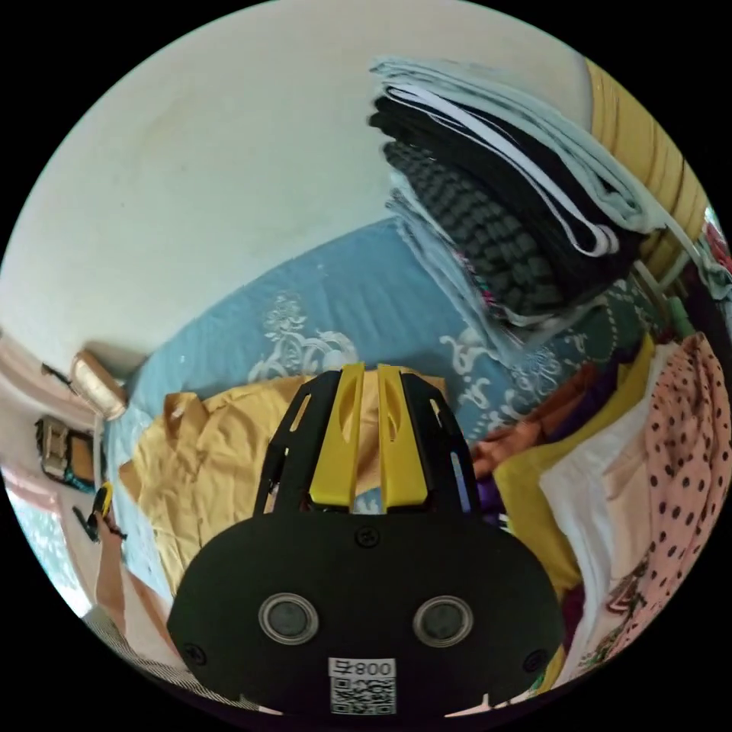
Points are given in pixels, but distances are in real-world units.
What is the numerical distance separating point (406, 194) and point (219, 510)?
81.1 centimetres

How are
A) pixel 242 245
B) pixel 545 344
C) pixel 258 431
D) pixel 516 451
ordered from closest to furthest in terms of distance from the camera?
1. pixel 516 451
2. pixel 545 344
3. pixel 258 431
4. pixel 242 245

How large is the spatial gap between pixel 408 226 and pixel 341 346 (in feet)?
0.926

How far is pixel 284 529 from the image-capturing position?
4.4cm

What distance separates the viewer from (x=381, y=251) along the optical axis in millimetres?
489

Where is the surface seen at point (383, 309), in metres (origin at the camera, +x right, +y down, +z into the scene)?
(0.028, -0.125, 0.431)

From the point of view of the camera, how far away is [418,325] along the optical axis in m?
0.399

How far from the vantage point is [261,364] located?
1.535ft

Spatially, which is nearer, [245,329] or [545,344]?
[545,344]

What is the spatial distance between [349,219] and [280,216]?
19.4 centimetres

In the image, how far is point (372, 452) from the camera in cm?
31.6

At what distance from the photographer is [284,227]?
0.487m

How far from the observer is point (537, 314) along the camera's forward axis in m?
0.204

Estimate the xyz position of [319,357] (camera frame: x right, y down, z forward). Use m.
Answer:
(-0.103, -0.025, 0.432)

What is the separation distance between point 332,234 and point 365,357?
1.353 feet

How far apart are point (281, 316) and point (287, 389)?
203 mm

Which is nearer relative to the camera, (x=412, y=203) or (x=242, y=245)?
(x=412, y=203)

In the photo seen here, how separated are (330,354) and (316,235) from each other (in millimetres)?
382

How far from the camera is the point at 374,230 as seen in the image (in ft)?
1.726

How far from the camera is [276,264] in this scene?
22.82 inches

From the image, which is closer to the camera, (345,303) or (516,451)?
(516,451)

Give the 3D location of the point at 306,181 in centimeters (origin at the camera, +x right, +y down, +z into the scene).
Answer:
(-15.8, -46.8, 39.3)

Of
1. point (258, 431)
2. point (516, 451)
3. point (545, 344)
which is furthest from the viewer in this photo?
point (258, 431)
